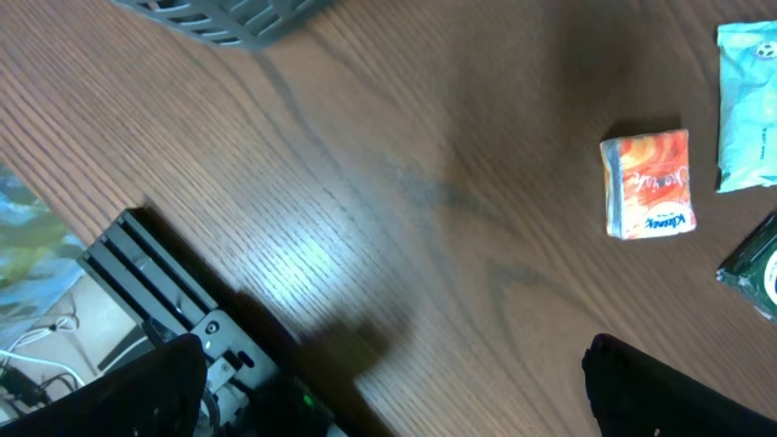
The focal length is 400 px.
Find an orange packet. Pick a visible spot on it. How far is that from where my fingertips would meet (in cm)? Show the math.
Where the fingertips would meet: pixel (387, 359), depth ≈ 9.5 cm
Orange packet: pixel (646, 159), depth ≈ 27.1 cm
Forward = object depth − fingertip depth = 27.1 − 9.5 = 17.6 cm
Right of the fingertips ≈ 17.8 cm
Down from the fingertips ≈ -7.5 cm
Total distance = √(forward² + right² + down²) = √(17.6² + 17.8² + (-7.5)²) = 26.1 cm
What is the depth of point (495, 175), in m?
0.31
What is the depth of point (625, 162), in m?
0.27
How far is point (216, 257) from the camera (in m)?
0.32
